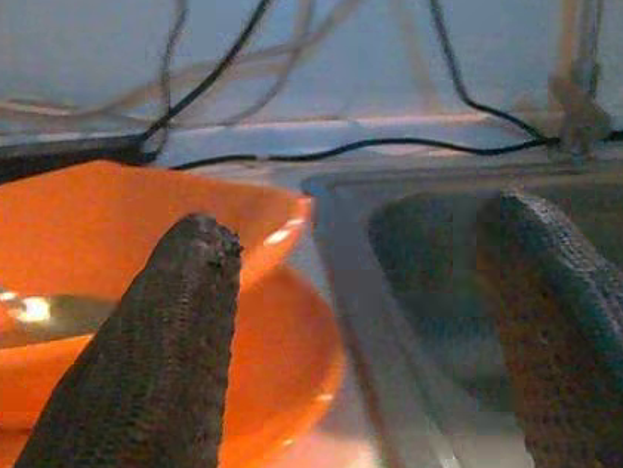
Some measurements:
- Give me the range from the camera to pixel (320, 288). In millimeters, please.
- Its depth is about 322 mm.
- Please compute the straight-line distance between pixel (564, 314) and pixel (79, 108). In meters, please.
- Roughly 0.525 m.
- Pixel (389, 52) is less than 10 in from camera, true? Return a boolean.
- False
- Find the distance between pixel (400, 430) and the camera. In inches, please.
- About 8.2 in from the camera.
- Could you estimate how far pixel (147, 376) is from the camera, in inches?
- 2.6 in.
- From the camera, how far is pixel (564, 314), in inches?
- I'd say 2.9 in.
